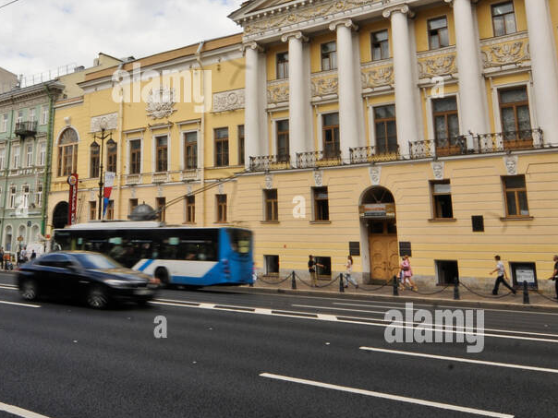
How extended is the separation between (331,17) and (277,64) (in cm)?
461

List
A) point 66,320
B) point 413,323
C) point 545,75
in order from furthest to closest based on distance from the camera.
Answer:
point 545,75 → point 413,323 → point 66,320

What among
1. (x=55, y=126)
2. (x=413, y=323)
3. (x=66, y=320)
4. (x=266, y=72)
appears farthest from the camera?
(x=55, y=126)

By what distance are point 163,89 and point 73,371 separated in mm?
32072

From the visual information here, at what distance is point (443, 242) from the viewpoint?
27554 mm

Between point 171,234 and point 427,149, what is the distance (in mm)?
13042

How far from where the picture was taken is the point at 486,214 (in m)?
26.9

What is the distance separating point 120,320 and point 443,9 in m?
24.4

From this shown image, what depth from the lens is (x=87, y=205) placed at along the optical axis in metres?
39.2

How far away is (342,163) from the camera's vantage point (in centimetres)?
3015

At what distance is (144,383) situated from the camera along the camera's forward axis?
686 centimetres

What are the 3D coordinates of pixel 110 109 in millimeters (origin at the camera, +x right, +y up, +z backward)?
(-12332, 7251, -39175)

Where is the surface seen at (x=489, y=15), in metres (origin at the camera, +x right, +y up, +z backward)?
(9.93, 9.49, -28.67)

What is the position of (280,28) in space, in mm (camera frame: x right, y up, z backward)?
(75, 10644, -32516)

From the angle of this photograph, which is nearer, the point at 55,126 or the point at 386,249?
the point at 386,249

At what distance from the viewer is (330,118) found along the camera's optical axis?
32.2m

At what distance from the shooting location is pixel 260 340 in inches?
415

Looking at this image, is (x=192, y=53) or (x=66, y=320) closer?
(x=66, y=320)

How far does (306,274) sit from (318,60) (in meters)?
12.2

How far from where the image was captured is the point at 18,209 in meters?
42.6

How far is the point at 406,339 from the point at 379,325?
6.94 ft

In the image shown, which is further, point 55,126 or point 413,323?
point 55,126

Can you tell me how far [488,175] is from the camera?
26.9 m
